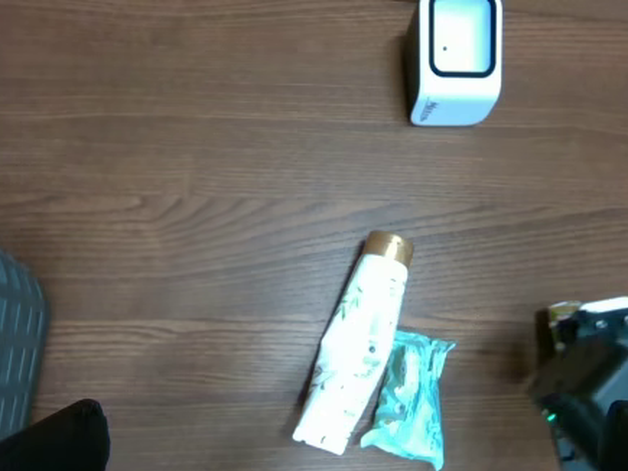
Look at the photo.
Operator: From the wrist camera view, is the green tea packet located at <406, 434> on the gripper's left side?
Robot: No
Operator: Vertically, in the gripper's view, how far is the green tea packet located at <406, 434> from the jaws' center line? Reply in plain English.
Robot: Estimate: 256 millimetres down.
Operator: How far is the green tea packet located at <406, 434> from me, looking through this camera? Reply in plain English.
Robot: 425 millimetres from the camera.
